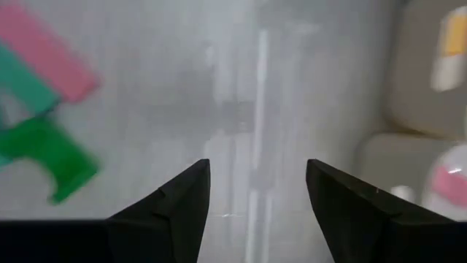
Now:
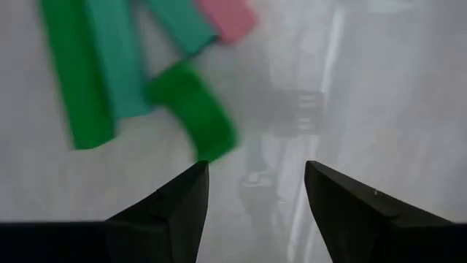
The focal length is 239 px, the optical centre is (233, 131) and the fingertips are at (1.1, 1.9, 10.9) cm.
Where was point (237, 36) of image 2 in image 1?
[81, 94]
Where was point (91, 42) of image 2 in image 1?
out of view
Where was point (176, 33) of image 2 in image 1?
[22, 97]
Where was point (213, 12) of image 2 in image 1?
[53, 80]
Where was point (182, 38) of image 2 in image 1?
[29, 101]
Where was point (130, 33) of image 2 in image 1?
out of view
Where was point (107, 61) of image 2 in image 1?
out of view
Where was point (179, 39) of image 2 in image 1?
[26, 102]
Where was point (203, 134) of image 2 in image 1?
[61, 168]
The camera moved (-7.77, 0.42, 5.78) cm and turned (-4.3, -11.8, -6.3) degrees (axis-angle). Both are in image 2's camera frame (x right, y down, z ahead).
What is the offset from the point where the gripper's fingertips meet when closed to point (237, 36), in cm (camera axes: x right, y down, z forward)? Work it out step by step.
In image 1: (81, 94)
Lens distortion: small
Without the rotation = (81, 94) rotated by (4.3, 11.8, 6.3) degrees = (146, 67)
Shift in x = 146 - 237 = -91 px
Pixels from centre = 146 - 233 = -87 px
Depth = (focal length · move right - pixels from centre · move ahead) / shift = (239 · (-7.77) - (-87) · 5.78) / (-91) = (-1857.03 - (-502.86)) / (-91) = -1354.17 / (-91) = 14.9 cm
Right of the camera = (x - centre x) · depth / focal length = (237 - 233) · 14.9 / 239 = 0.2 cm
Down from the camera = (y - centre y) · depth / focal length = (36 - 131) · 14.9 / 239 = -5.9 cm
Offset = (right, down, depth) - fingertips = (0.2, -5.9, 14.9) - (1.1, 1.9, 10.9) = (-0.9, -7.8, 4.0) cm
Between the fingers? no
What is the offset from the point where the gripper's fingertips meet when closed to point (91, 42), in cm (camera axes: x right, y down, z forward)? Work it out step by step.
In image 1: out of view, so can't triangulate
Estimated depth ≈ 14.3 cm
Right of the camera = (x - centre x) · depth / focal length = (91 - 233) · 14.3 / 239 = -8.5 cm
Down from the camera = (y - centre y) · depth / focal length = (42 - 131) · 14.3 / 239 = -5.3 cm
Offset = (right, down, depth) - fingertips = (-8.5, -5.3, 14.3) - (1.1, 1.9, 10.9) = (-9.6, -7.2, 3.4) cm
Between the fingers? no
